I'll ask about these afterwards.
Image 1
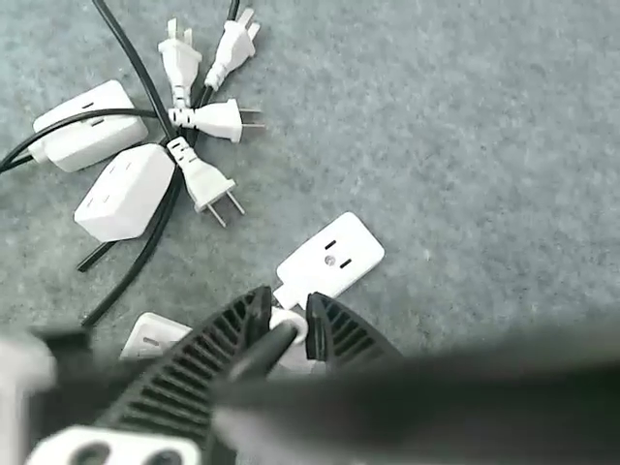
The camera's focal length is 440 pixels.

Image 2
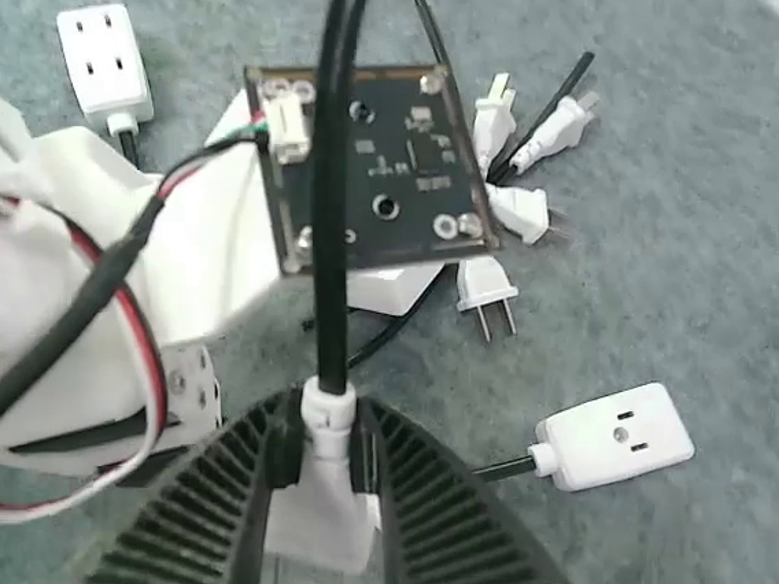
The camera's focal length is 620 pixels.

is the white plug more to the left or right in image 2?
Right.
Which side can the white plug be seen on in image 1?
Left.
